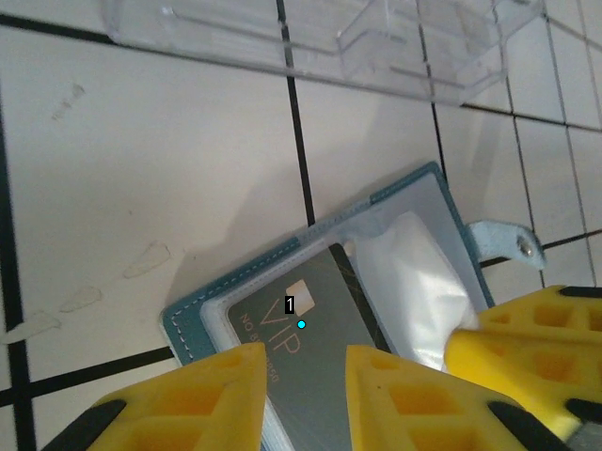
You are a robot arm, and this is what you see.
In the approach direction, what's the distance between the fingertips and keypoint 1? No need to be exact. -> Approx. 3 cm
